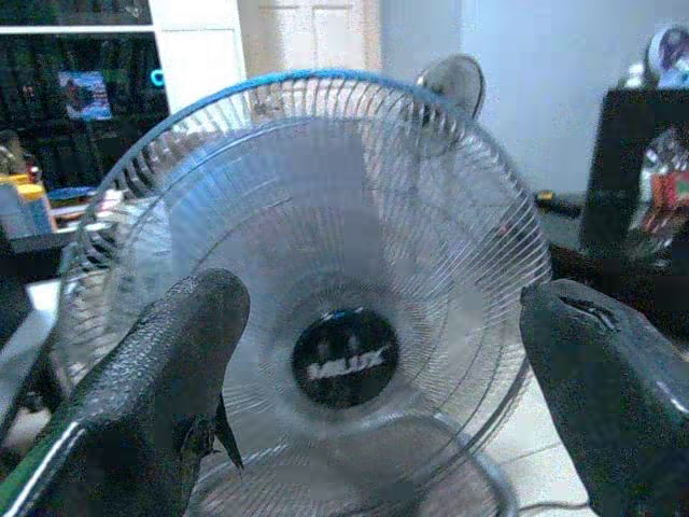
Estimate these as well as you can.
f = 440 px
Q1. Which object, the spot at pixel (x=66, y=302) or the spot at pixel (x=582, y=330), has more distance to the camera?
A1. The spot at pixel (x=66, y=302).

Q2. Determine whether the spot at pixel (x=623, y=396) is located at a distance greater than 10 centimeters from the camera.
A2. No.

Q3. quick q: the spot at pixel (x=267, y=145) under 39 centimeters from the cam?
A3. Yes.

